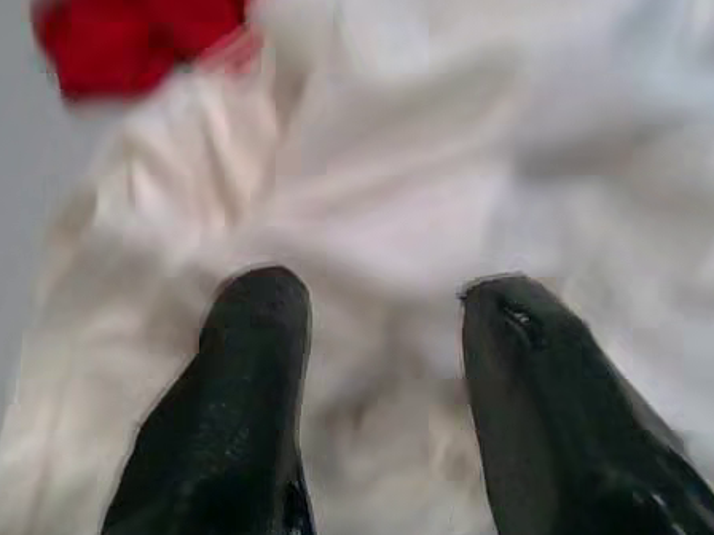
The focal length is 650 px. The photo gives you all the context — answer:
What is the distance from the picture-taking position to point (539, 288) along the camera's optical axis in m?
0.09

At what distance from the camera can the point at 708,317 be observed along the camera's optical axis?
0.577 feet

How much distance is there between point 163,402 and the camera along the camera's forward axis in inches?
2.71

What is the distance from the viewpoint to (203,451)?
6.0 cm

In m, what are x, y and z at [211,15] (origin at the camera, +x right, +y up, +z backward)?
(-0.076, 0.132, -0.330)

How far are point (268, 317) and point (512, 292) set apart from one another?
33 mm

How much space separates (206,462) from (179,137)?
176mm

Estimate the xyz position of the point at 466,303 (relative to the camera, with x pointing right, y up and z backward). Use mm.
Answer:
(17, -6, -103)

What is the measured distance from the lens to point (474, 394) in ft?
0.31

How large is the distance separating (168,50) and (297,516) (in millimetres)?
310

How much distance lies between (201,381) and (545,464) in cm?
3.7

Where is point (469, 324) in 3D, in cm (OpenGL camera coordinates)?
(1.7, -0.8, -9.8)

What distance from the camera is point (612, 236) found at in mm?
176

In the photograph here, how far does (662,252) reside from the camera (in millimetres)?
177

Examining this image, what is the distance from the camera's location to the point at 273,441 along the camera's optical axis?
6.5 cm

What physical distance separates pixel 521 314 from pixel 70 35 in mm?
342

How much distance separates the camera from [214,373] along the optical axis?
0.07m
